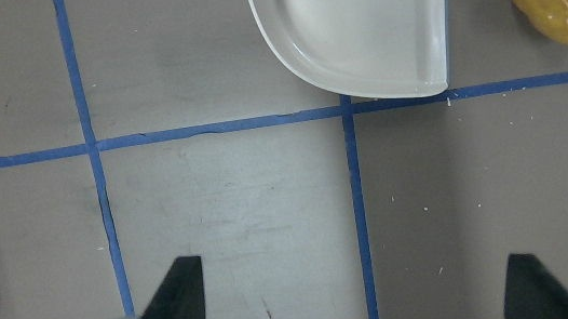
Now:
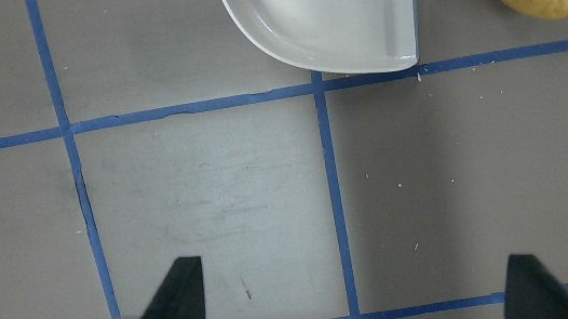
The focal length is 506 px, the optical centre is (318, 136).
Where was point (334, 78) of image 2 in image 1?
[363, 101]
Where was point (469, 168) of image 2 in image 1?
[496, 194]
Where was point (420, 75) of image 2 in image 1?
[450, 99]
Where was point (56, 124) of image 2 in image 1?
[82, 141]
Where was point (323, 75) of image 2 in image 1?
[352, 98]
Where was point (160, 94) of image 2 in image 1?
[188, 113]
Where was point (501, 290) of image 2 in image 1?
hidden
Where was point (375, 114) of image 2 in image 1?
[403, 138]
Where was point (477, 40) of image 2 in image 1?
[509, 67]
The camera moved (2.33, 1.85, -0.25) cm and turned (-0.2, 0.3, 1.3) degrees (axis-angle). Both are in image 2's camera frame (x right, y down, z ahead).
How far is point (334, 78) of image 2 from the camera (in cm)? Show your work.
In image 1: (363, 101)
Lens distortion: small
Without the rotation = (363, 101) rotated by (0.2, -0.3, -1.3) degrees = (360, 98)
Shift in x = 360 − 334 = 26 px
Pixels from centre = 360 − 318 = 42 px
Depth = (focal length × move right − pixels from centre × move ahead) ÷ shift = (506 × 2.33 − 42 × (-0.25)) ÷ 26 = (1178.98 − (-10.5)) ÷ 26 = 1189.48 ÷ 26 = 45.7 cm
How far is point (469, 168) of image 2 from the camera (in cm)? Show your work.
In image 1: (496, 194)
Lens distortion: small
Without the rotation = (496, 194) rotated by (0.2, -0.3, -1.3) degrees = (494, 188)
Shift in x = 494 − 469 = 25 px
Pixels from centre = 494 − 318 = 176 px
Depth = (focal length × move right − pixels from centre × move ahead) ÷ shift = (506 × 2.33 − 176 × (-0.25)) ÷ 25 = (1178.98 − (-44)) ÷ 25 = 1222.98 ÷ 25 = 48.9 cm
